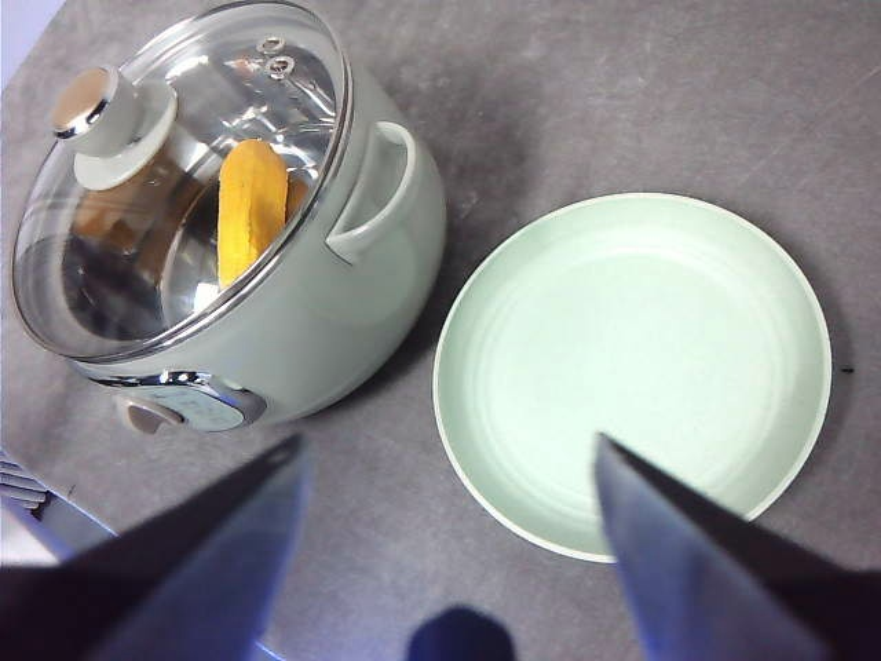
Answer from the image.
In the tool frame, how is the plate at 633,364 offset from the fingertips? Right 10.0 centimeters, down 6.8 centimeters and forward 19.3 centimeters.
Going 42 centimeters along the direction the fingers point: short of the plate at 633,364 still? No.
